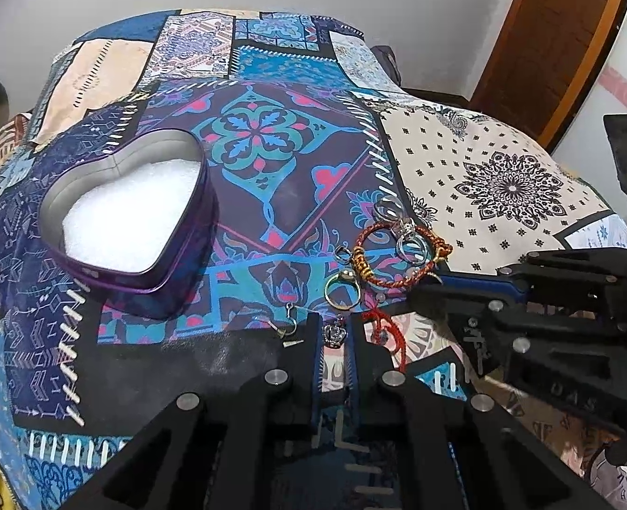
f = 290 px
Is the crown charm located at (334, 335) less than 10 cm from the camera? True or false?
False
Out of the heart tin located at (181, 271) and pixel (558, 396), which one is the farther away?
heart tin located at (181, 271)
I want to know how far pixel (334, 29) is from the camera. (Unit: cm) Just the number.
55.8
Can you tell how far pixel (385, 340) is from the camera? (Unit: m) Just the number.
0.128
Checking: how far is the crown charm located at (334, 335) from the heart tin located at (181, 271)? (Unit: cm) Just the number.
7.3
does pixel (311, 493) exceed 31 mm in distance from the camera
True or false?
True
